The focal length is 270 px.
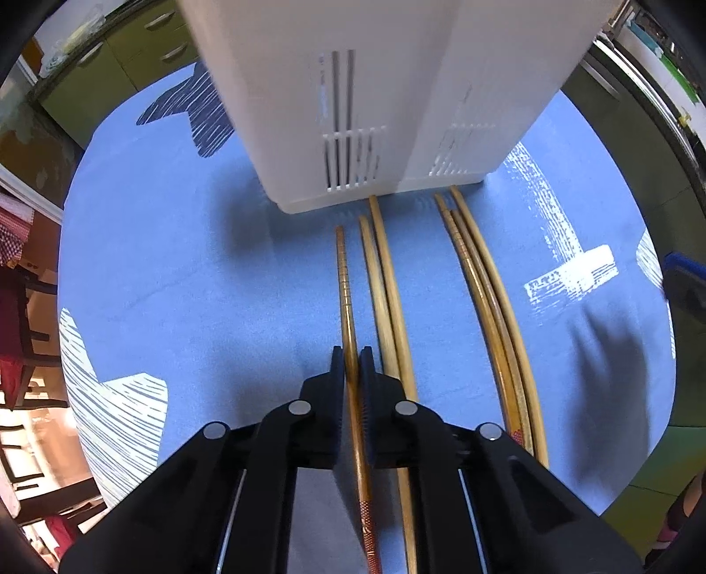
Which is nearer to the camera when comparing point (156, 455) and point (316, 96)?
point (316, 96)

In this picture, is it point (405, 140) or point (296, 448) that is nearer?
point (296, 448)

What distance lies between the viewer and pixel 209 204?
147 millimetres

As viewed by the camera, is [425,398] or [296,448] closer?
[296,448]

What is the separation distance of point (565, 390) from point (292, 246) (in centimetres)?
19.1

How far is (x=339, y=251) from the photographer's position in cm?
14.1

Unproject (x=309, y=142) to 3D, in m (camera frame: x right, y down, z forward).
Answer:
(-0.015, -0.054, 0.089)

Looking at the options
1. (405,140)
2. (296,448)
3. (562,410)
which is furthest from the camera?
(562,410)

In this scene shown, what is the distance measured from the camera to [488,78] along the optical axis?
6.5 cm

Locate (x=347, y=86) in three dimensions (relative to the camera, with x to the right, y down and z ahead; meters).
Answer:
(-0.001, -0.061, 0.065)

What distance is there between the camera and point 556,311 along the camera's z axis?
13.6cm

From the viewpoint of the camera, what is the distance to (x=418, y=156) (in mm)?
112

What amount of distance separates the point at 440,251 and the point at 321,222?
67 millimetres

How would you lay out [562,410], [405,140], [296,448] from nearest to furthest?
[296,448], [405,140], [562,410]

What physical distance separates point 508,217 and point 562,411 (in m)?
0.13

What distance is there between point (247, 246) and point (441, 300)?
4.25 inches

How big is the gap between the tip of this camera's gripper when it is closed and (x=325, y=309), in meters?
0.03

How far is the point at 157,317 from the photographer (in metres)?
0.13

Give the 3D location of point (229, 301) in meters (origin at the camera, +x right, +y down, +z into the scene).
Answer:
(-0.064, 0.006, 0.134)

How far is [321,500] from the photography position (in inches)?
4.38

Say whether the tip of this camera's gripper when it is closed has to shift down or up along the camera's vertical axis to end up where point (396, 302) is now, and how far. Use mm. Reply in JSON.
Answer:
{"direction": "up", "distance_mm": 28}

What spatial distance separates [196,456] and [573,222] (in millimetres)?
253

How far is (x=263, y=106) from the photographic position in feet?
0.21

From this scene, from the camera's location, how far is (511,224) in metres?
0.15

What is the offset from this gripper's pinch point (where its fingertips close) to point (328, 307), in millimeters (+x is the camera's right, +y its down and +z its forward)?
(-11, -26, 4)

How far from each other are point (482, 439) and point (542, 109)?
0.14 m

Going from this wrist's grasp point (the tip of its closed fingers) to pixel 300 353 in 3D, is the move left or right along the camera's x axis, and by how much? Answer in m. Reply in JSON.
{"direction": "left", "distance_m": 0.025}
